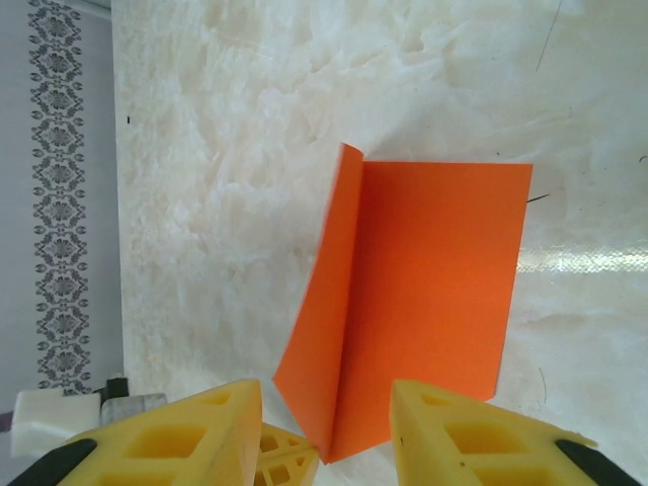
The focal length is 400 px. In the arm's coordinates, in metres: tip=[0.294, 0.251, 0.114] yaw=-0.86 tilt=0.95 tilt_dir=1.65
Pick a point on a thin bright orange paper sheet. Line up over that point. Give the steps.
Thin bright orange paper sheet: pixel (408, 298)
Going straight down, the gripper lands at: (519, 339)
Error right in the image ~ -0.056 m
Error up in the image ~ 0.014 m
Image right, in the arm's axes = (cos(yaw), sin(yaw)) = (cos(-0.86), sin(-0.86)) = (0.652, -0.758)
Image up, in the arm's axes = (-sin(yaw), cos(yaw)) = (0.758, 0.652)
Move = error right * image right + error up * image up = -0.056 * (0.652, -0.758) + 0.014 * (0.758, 0.652) = (-0.026, 0.052) m
New position = tip + move = (0.294, 0.251) + (-0.026, 0.052) = (0.268, 0.303) m
Distance to move = sqrt((-0.026)**2 + 0.052**2) = 0.058 m
Already lined up (within 0.02 m)? 0.058 >= 0.02, so no
